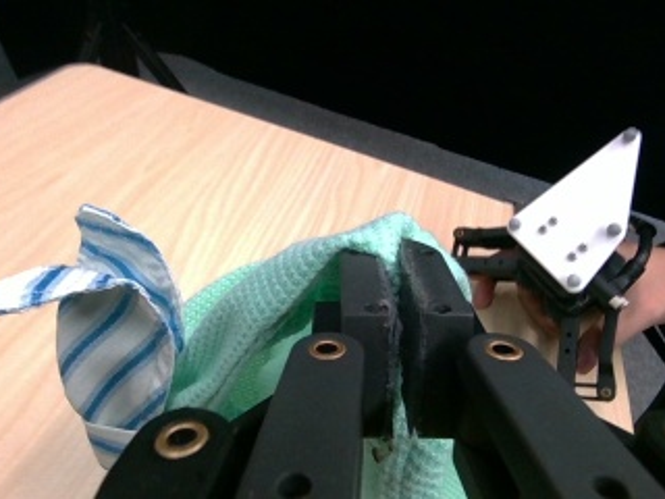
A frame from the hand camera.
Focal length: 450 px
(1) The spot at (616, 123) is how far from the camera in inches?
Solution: Around 46.6 inches.
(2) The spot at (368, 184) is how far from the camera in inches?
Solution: Around 17.5 inches.
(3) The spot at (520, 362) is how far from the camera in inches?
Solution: Around 2.6 inches.
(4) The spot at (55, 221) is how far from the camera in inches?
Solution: Around 13.9 inches.
